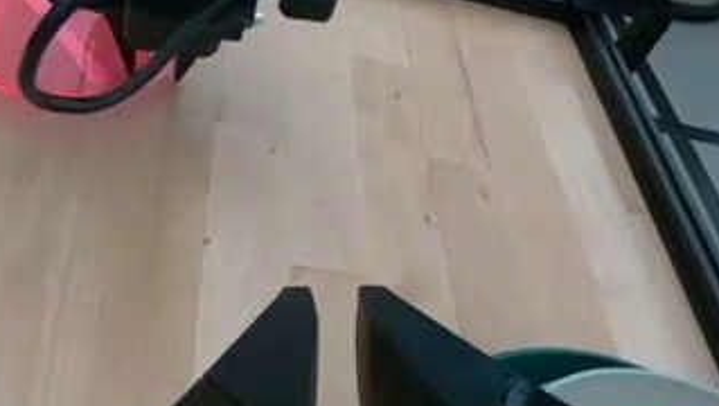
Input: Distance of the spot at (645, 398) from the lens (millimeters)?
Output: about 341 millimeters
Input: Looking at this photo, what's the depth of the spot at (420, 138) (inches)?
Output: about 19.5 inches
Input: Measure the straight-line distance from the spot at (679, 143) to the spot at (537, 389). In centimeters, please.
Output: about 244.6 centimeters
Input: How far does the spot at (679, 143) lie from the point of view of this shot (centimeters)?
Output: about 233.0 centimeters
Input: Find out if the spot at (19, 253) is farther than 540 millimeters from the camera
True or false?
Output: false
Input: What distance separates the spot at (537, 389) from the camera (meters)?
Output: about 0.076 meters
